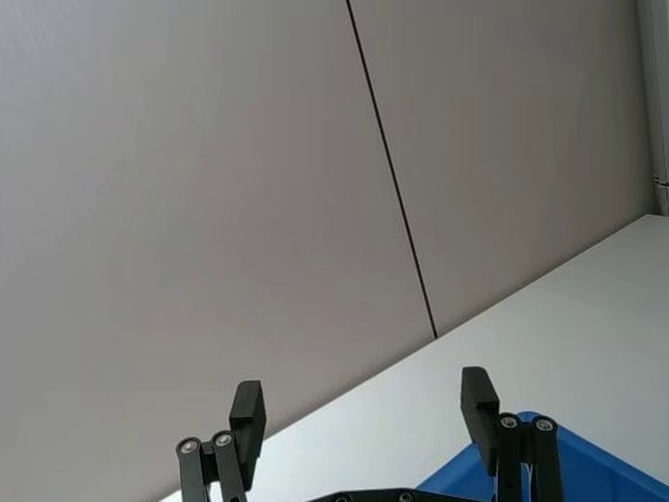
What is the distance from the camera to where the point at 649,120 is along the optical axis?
0.706 m

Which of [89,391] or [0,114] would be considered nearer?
[0,114]

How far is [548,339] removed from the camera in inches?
21.68

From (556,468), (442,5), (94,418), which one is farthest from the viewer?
(442,5)

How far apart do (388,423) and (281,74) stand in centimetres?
36.9

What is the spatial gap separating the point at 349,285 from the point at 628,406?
292mm

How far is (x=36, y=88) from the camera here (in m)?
0.392

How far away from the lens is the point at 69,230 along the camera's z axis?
423mm

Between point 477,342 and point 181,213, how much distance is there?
36.9 cm

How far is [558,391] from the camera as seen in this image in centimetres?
47.7

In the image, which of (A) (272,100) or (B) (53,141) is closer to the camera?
(B) (53,141)

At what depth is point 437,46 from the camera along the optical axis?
0.545 metres

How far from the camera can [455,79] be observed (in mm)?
564

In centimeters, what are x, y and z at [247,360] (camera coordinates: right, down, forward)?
(-9.2, 11.5, 51.9)

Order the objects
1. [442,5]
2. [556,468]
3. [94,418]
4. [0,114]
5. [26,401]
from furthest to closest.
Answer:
1. [442,5]
2. [94,418]
3. [26,401]
4. [0,114]
5. [556,468]

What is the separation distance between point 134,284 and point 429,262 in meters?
0.335

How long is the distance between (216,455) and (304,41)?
1.390ft

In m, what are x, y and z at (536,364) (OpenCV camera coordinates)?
(0.215, 0.121, 0.521)

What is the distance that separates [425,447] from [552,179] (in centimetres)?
40.8

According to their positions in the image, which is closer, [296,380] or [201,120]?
[201,120]

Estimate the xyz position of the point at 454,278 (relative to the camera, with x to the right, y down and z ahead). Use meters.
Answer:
(0.152, 0.034, 0.620)

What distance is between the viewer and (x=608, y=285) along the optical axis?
2.017 ft

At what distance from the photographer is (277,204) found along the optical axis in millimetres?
500
